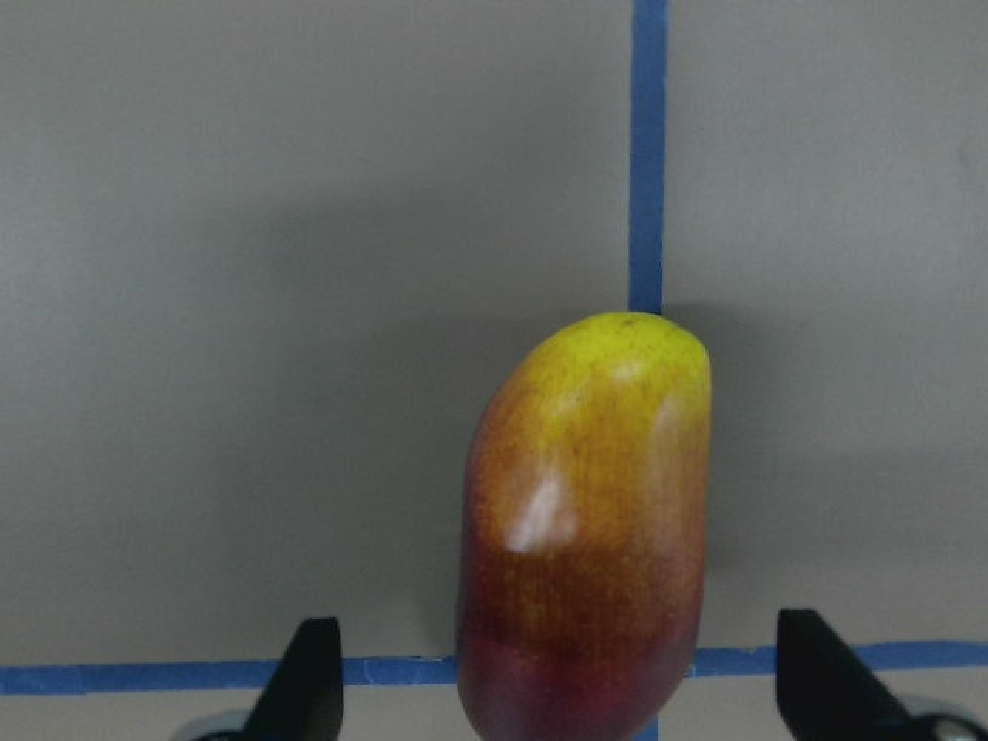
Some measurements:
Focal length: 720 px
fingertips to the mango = 3 cm
